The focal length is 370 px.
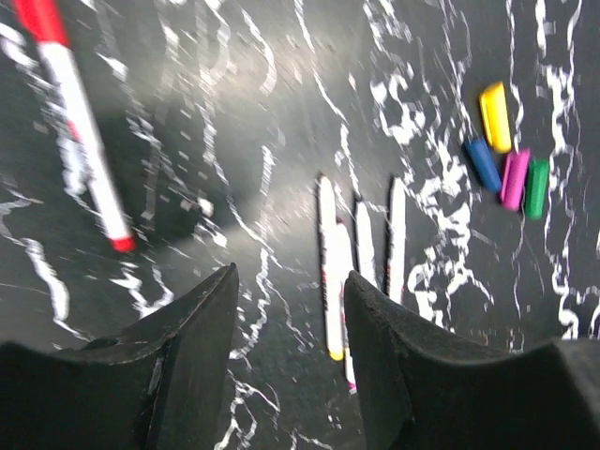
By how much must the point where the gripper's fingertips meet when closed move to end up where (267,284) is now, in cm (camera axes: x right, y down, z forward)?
(-1.5, 1.8, 8.7)

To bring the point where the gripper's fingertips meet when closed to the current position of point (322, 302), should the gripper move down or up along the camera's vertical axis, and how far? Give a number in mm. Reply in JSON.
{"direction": "down", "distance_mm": 32}

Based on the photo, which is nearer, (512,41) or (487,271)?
(512,41)

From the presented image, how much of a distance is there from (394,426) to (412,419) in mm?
11

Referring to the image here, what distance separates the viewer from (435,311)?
28.6 cm

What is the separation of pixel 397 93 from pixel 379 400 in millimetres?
193

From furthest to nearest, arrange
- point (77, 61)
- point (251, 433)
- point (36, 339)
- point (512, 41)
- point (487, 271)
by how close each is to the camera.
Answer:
point (487, 271) > point (251, 433) > point (512, 41) > point (36, 339) > point (77, 61)

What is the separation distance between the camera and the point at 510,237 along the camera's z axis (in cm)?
28.9

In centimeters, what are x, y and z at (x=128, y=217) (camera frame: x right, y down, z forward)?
(-9.0, -0.5, 20.0)

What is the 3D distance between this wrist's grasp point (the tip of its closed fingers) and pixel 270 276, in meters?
0.09

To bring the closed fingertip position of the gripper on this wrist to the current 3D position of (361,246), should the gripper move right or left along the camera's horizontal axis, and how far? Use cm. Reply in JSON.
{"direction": "right", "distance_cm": 4.6}

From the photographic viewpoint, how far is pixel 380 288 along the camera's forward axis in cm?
26.4

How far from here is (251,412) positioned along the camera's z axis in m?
0.26

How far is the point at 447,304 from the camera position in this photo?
0.29 meters

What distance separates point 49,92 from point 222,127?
0.08 metres

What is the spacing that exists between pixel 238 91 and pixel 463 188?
0.17 metres

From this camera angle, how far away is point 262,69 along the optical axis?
0.653ft

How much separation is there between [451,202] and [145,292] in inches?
8.35

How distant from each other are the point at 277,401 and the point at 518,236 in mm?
227

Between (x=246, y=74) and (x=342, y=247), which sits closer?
(x=246, y=74)

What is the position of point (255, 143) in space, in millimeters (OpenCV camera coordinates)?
(-22, -47, 209)

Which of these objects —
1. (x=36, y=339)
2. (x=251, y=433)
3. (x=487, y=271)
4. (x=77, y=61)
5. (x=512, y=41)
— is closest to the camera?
(x=77, y=61)

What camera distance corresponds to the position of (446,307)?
289 millimetres

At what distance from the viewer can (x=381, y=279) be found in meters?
0.26

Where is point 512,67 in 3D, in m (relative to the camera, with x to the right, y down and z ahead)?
(0.148, -0.108, 0.245)

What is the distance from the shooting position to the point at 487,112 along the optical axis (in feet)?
0.80

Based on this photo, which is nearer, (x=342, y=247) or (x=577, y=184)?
(x=342, y=247)
